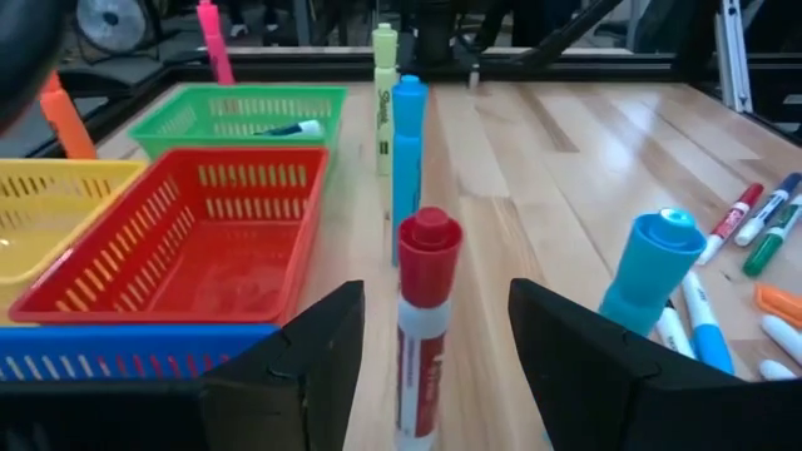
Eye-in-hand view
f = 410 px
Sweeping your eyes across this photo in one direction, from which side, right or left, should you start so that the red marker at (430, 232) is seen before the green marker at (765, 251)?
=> left
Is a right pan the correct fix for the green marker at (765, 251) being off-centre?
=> yes
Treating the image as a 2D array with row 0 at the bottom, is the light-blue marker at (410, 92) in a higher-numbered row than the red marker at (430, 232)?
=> yes
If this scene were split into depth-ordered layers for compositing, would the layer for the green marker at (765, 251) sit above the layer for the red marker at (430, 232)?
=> no
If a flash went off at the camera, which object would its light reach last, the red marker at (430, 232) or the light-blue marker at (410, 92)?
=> the light-blue marker
